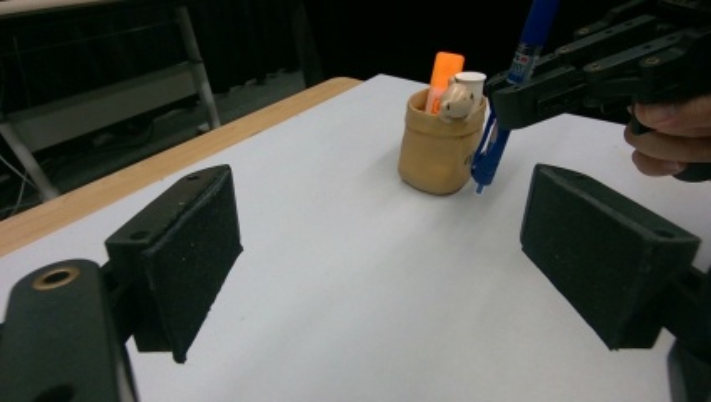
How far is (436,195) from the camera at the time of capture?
1.140 feet

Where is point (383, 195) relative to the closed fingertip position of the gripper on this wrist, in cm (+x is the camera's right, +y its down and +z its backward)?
(1.6, -0.8, -24.0)

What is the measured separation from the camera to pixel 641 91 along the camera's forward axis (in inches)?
6.72

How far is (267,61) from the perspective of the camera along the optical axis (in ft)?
8.136

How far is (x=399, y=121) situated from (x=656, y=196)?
0.282 m

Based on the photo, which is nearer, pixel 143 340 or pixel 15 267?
pixel 143 340

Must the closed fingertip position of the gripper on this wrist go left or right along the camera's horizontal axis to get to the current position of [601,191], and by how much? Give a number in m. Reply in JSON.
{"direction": "right", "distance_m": 0.047}

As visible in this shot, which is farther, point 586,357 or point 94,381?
point 586,357

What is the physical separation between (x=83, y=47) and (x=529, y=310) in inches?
81.06

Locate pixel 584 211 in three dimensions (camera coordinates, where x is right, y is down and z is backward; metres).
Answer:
(0.052, 0.002, -0.082)

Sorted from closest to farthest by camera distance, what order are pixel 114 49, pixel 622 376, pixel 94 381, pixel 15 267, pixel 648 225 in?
pixel 94 381 → pixel 648 225 → pixel 622 376 → pixel 15 267 → pixel 114 49

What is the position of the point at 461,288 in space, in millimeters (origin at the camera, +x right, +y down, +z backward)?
(76, 63, -259)

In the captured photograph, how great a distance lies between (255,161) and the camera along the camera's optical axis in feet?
1.360

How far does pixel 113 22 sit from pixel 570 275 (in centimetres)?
214.0

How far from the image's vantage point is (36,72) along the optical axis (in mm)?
1514

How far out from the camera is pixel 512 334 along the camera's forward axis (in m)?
0.229

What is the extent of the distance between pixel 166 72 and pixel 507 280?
1.841m

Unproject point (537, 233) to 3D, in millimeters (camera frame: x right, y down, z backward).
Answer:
(50, 9, -100)

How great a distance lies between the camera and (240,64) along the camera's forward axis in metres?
2.349

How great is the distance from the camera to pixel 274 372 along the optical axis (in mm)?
215

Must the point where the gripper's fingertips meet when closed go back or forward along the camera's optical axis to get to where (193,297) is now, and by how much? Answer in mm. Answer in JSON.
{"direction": "back", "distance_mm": 32}

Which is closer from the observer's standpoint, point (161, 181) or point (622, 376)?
point (622, 376)

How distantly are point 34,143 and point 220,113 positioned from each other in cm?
92.4

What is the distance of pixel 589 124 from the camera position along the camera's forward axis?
0.444 meters

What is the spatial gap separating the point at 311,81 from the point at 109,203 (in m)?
1.269

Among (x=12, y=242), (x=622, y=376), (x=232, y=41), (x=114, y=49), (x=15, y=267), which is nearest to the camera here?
(x=622, y=376)

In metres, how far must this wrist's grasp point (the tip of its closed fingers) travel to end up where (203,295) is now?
0.056
